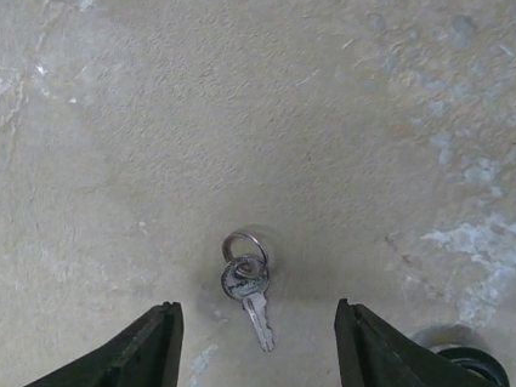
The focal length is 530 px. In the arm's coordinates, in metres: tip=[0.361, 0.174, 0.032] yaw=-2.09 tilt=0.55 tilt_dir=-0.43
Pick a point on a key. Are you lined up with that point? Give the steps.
Key: pixel (244, 275)
Spot straight below the gripper: (263, 278)
Error right in the picture ≈ -0.006 m
Error up in the picture ≈ 0.000 m
Picture right, in the arm's axes = (cos(yaw), sin(yaw)) = (cos(-2.09), sin(-2.09)) = (-0.496, -0.868)
Picture up, in the arm's axes = (-sin(yaw), cos(yaw)) = (0.868, -0.496)
Move = error right × picture right + error up × picture up = -0.006 × (-0.496, -0.868) + 0.000 × (0.868, -0.496) = (0.003, 0.005) m
Target = tip + move = (0.361, 0.174) + (0.003, 0.005) = (0.364, 0.179) m
Distance to move = √(0.003² + 0.005²) = 0.006 m
Lined up (within 0.02 m)? 0.006 < 0.02, so yes
